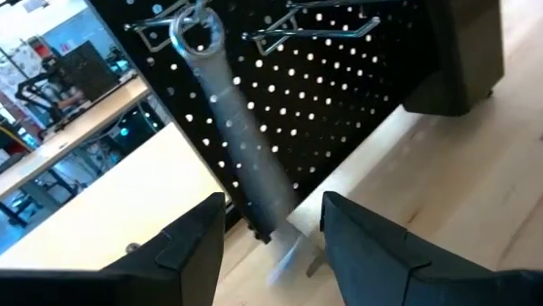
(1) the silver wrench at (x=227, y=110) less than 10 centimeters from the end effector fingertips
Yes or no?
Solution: No.
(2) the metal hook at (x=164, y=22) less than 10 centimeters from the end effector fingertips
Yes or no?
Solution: No.
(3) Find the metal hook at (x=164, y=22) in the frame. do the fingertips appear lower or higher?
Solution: Lower.
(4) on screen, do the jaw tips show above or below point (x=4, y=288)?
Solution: Above.
